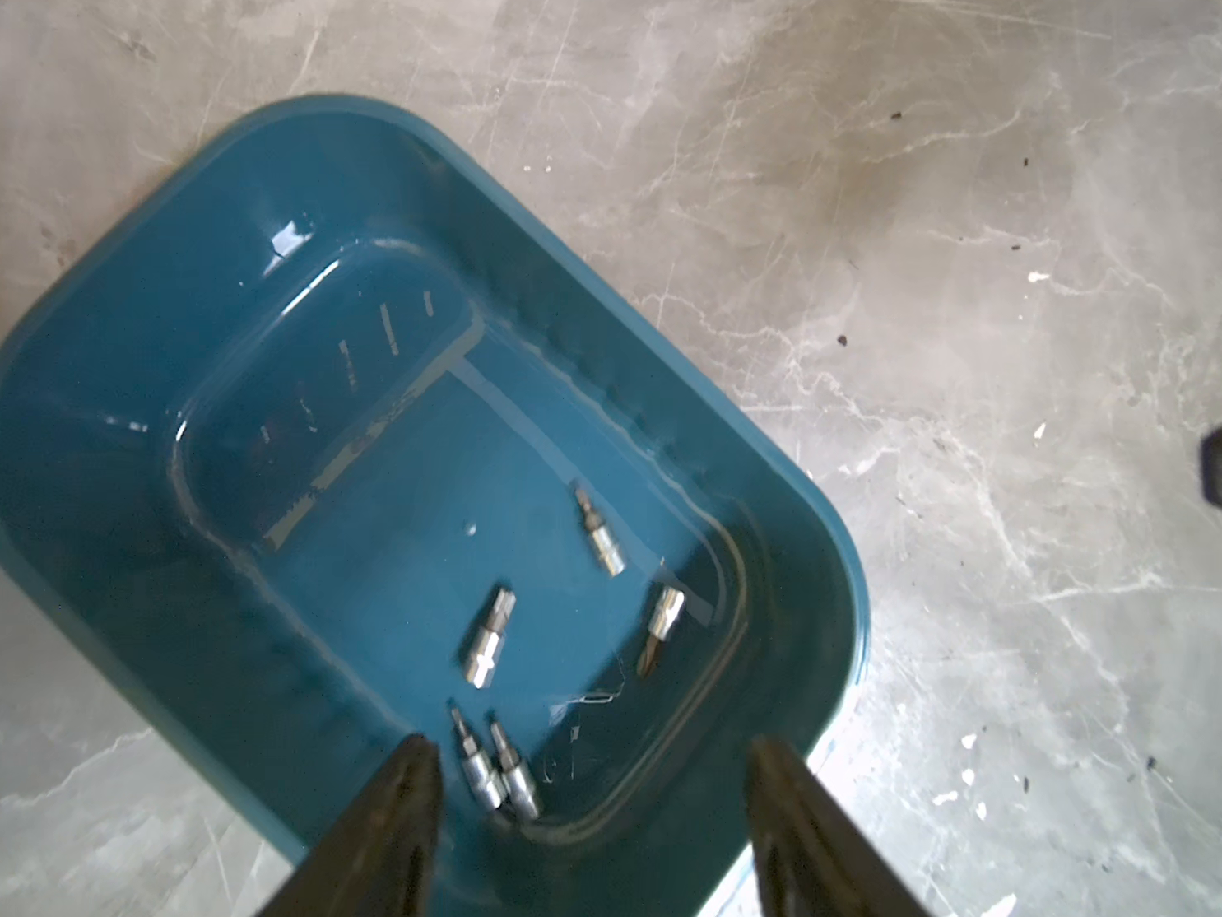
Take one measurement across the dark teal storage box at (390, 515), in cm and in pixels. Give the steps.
Real size ~ 24.2 cm
Edge pixels: (102, 240), (739, 849)
Apparent size = sqrt((739 - 102)**2 + (849 - 240)**2) = 881 px
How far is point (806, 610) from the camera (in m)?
0.19
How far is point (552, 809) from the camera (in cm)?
20.7
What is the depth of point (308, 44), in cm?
24.0
